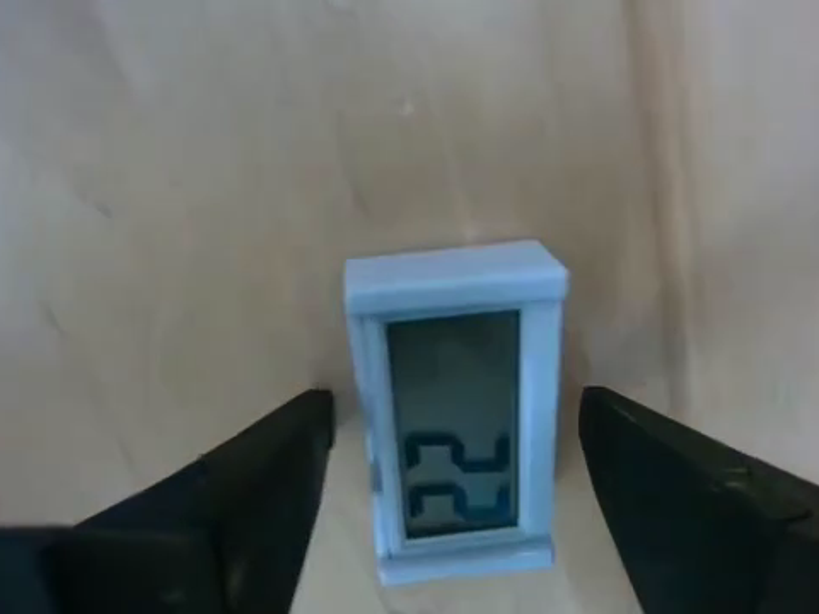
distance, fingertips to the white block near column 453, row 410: 0.010 meters.
